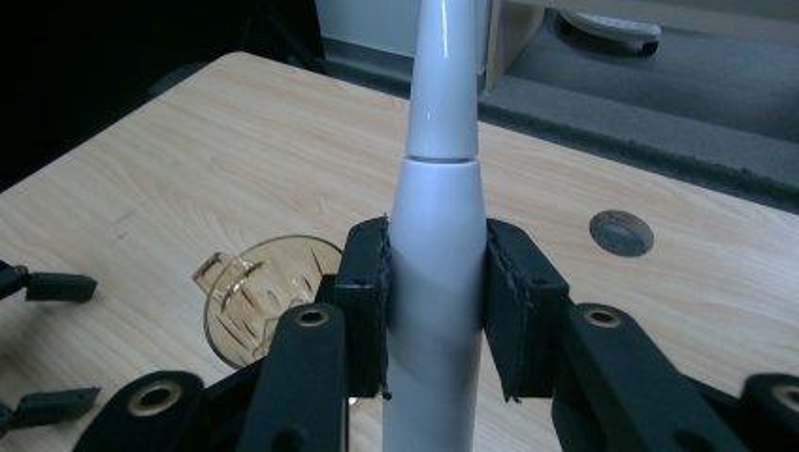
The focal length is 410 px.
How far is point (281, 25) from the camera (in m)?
1.445
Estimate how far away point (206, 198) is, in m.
0.393
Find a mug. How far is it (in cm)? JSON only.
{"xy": [259, 298], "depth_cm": 24.6}
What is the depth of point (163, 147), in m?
0.450
